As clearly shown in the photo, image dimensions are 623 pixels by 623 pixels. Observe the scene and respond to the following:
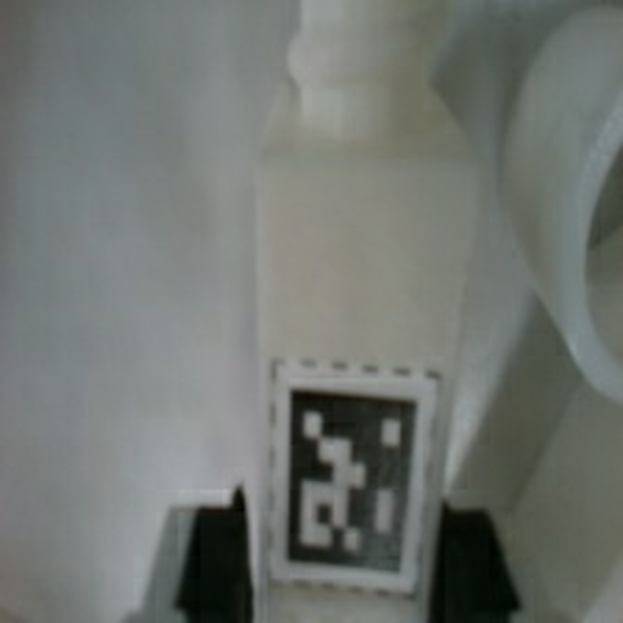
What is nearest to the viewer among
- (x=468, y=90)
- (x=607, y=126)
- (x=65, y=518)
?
(x=607, y=126)

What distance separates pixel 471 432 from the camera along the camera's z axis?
0.108 meters

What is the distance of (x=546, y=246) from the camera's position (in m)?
0.075

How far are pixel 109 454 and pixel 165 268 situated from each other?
0.035m

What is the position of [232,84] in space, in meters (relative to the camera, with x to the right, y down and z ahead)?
(-0.017, -0.025, 0.089)

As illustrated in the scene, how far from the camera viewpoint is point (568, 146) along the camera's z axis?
0.070m

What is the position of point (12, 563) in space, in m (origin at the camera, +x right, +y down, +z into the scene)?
(-0.085, 0.041, 0.123)

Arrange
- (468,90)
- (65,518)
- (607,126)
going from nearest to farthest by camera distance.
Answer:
1. (607,126)
2. (468,90)
3. (65,518)

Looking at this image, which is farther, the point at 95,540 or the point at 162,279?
the point at 95,540

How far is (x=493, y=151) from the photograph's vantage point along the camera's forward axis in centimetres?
9.1

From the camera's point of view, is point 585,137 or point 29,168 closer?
point 585,137

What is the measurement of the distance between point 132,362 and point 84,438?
0.062 feet

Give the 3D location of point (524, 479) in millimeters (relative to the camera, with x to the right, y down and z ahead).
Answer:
(52, 24, 110)

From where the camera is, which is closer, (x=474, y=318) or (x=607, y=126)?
(x=607, y=126)

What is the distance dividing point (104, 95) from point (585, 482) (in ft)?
0.363

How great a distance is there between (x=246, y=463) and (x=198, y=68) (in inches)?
2.18

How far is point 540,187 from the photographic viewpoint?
0.076 metres

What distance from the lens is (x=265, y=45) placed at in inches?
3.43

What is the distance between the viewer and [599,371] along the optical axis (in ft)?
0.243

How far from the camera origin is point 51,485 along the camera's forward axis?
4.57 inches

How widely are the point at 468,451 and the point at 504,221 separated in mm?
34

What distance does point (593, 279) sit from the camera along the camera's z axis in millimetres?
90

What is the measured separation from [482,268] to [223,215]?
5.7cm
